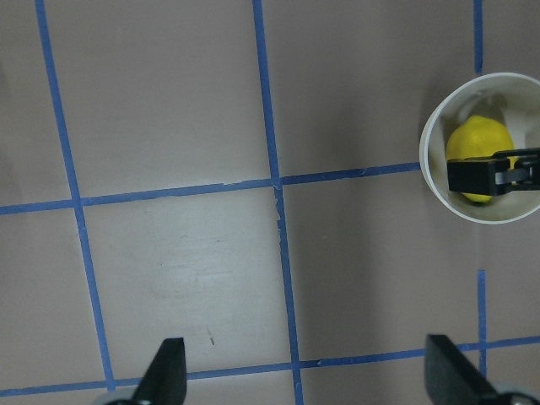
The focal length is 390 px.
Teleop check: in the wrist view, should I jog up or down to line up with the lemon, and how far?
[1] down by 0.10 m [2] up by 0.10 m
[2]

Must the jaws be moved left so they line up with the lemon?
[1] No [2] Yes
[1]

With 0.11 m more along my pointing direction, would I still be short of the lemon?
[1] No [2] Yes
[2]

